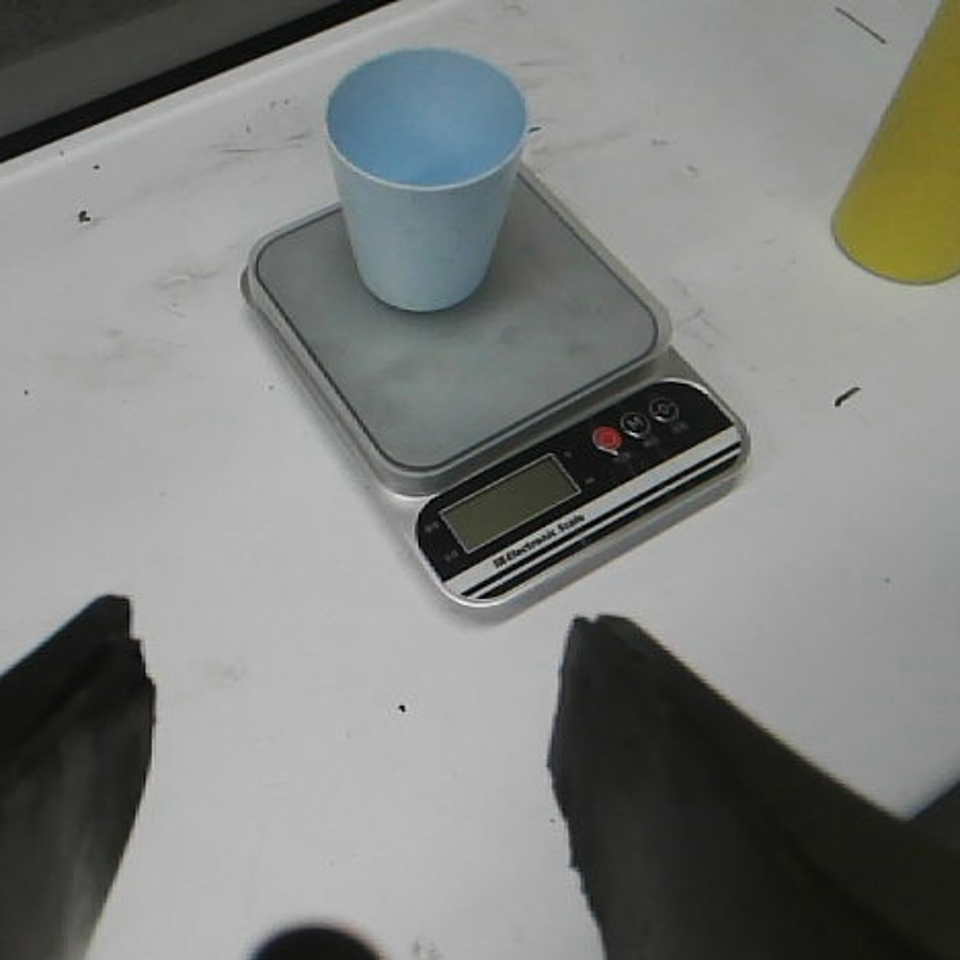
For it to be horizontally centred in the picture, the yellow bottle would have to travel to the left.
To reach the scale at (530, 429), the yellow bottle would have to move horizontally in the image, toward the left.
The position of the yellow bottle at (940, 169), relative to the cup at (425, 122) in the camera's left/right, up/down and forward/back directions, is 217 millimetres to the right, 13 millimetres down and 24 millimetres forward.
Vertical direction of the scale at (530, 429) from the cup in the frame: down
